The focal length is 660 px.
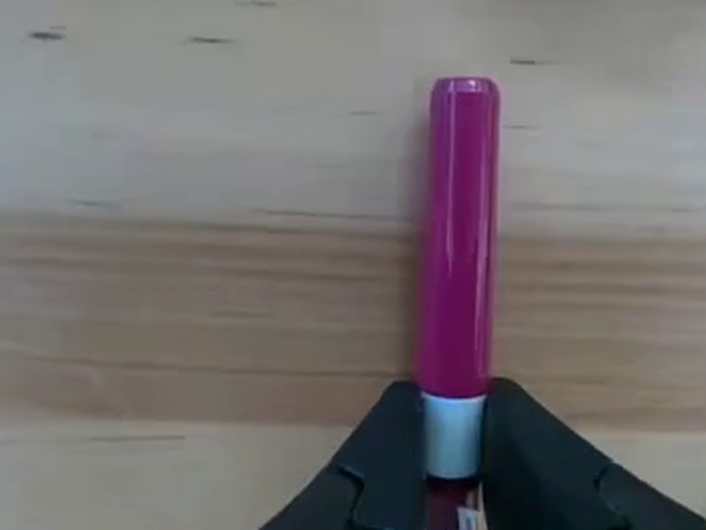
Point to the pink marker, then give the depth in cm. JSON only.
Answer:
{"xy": [456, 233], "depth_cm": 9.0}

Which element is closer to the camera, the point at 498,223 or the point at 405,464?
the point at 405,464

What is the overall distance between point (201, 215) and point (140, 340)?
0.020 meters

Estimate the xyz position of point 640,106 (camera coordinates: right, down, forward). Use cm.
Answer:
(4.2, -2.3, 9.4)

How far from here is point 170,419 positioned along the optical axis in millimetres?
97

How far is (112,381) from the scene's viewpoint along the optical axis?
9.6 centimetres

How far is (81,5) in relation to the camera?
0.088 metres

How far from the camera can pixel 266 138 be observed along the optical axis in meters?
0.092

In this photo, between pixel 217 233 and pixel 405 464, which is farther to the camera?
pixel 217 233

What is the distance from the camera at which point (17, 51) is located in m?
0.088

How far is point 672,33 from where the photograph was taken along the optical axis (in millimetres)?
93

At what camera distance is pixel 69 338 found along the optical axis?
9.4 centimetres

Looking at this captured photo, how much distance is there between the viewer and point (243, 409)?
0.098 m

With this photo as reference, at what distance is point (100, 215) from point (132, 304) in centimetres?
1.3

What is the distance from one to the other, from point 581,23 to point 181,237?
0.064m

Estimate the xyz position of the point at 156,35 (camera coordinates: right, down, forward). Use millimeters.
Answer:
(-26, -30, 89)

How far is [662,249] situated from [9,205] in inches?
3.69
